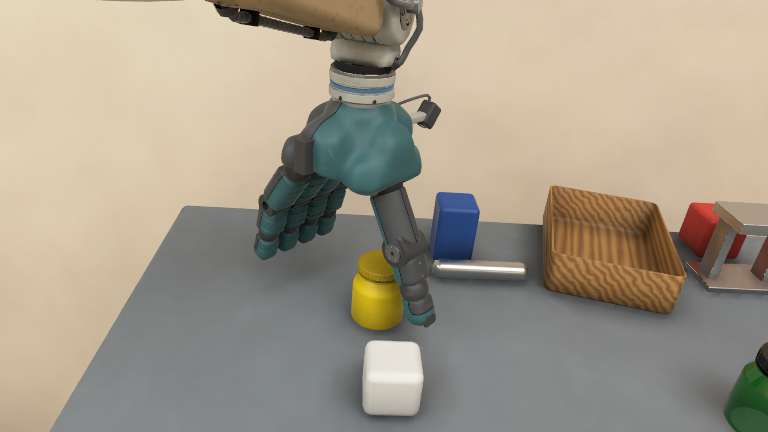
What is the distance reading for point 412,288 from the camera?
1.741 feet

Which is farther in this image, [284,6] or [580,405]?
[580,405]

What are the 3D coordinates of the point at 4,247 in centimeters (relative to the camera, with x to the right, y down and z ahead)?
(-67.3, 5.6, 99.4)

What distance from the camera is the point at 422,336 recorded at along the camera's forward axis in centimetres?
58.8

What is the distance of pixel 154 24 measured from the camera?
822 millimetres

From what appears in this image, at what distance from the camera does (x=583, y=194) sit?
816 mm

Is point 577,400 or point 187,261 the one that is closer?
point 577,400

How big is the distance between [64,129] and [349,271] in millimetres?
553

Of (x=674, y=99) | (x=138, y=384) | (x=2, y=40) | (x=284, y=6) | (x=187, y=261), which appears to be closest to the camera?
(x=284, y=6)

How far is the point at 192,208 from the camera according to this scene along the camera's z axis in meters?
0.79

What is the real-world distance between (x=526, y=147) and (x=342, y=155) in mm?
529

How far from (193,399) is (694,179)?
2.912ft

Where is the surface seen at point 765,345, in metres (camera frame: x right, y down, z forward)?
(0.336, 0.114, 0.494)

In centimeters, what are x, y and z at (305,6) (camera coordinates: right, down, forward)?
(-4.4, -11.7, 31.2)

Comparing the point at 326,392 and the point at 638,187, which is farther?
the point at 638,187

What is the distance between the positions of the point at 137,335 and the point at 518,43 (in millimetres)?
660

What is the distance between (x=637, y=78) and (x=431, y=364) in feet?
1.99

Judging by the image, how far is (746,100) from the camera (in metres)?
0.91

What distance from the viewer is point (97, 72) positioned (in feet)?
2.80

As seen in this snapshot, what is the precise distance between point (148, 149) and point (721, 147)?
95.7 centimetres

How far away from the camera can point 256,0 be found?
274 mm

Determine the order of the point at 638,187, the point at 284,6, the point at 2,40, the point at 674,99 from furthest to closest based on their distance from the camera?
the point at 638,187, the point at 674,99, the point at 2,40, the point at 284,6

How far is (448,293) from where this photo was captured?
659mm
